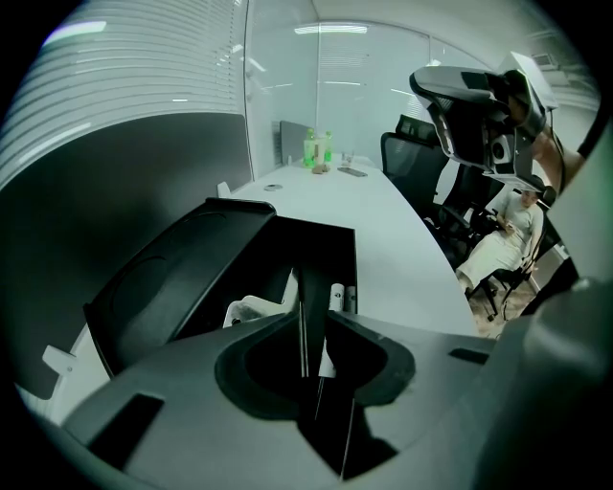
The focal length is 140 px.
pixel <270, 299> depth (from camera): 17.9 centimeters
pixel <250, 241> depth (from camera): 15.4 centimeters
pixel <364, 218> depth (from camera): 33.5 centimeters
pixel <311, 301> depth (from camera): 17.5 centimeters
pixel <254, 177> depth (from camera): 54.3 centimeters
pixel <358, 210> depth (from camera): 37.1 centimeters
distance from pixel <270, 299> to pixel <364, 218>: 27.7 centimeters
